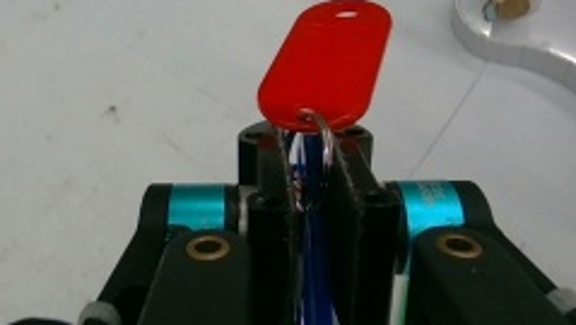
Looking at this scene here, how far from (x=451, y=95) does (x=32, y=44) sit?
277 mm

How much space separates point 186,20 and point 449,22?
156 mm

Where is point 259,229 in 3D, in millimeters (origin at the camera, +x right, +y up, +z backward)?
(-5, -10, -79)

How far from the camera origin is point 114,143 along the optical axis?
29.5 centimetres

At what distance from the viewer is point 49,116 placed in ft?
1.036

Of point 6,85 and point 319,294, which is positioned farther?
point 6,85

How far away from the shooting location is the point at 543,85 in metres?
0.254

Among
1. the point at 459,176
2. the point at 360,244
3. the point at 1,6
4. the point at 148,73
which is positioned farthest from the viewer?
the point at 1,6

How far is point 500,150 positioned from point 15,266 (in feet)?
0.827

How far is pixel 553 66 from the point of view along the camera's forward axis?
0.249m

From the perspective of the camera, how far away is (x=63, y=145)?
0.303 m

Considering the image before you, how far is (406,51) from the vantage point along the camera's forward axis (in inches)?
10.99

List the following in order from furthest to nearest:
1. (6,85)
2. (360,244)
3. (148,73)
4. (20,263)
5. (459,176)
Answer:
(6,85) → (148,73) → (20,263) → (459,176) → (360,244)

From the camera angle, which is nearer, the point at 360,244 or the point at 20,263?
the point at 360,244

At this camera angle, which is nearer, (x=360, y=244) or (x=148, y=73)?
(x=360, y=244)

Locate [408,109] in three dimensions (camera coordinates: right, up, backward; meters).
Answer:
(0.059, 0.026, -0.264)

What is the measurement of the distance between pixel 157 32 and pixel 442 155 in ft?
0.622

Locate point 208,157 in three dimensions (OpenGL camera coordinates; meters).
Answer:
(-0.043, 0.003, -0.277)

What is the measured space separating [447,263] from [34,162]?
0.954 ft

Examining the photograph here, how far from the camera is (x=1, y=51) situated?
1.160 ft

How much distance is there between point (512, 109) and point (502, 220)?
5.5cm

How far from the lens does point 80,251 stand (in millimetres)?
269

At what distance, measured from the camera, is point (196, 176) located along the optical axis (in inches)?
10.76
